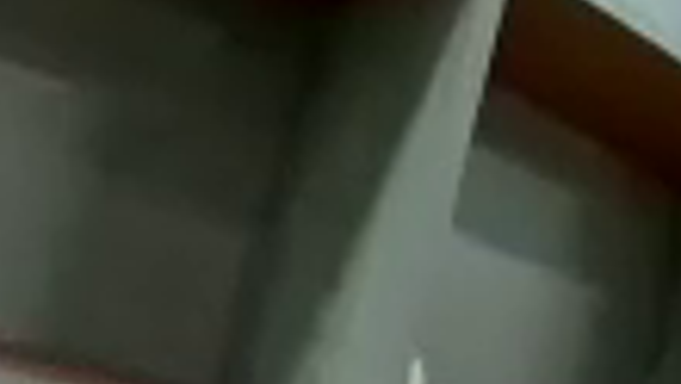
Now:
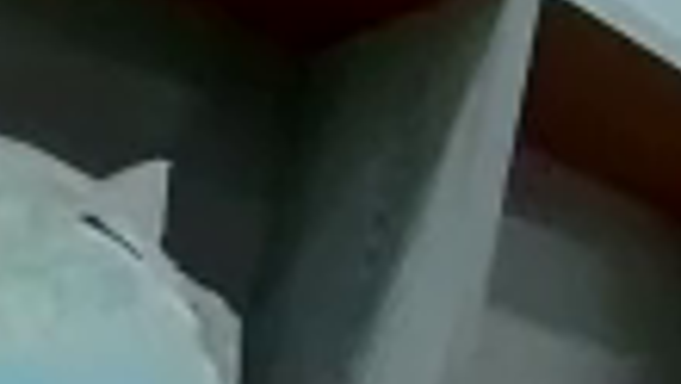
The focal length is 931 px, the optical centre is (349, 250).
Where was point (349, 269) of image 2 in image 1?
[342, 193]
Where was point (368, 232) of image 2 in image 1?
[362, 160]
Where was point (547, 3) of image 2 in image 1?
out of view
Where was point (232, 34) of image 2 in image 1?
out of view
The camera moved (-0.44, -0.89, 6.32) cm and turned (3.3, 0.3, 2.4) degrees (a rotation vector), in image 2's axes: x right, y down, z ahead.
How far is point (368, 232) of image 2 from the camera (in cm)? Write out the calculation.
Match in image 1: (362, 160)
Lens distortion: small
Without the rotation = (362, 160) rotated by (-3.3, -0.3, -2.4) degrees = (354, 214)
Disparity in y = 214 - 232 = -18 px
Pixels from centre = 214 - 250 = -36 px
Depth = (focal length * move down - pixels from centre * move ahead) / disparity = (931 * (-0.89) - (-36) * 6.32) / (-18) = (-828.59 - (-227.52)) / (-18) = -601.07 / (-18) = 33.4 cm
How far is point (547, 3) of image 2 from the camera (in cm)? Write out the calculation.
Match in image 1: out of view, so can't triangulate
Depth by eye ~ 31.2 cm
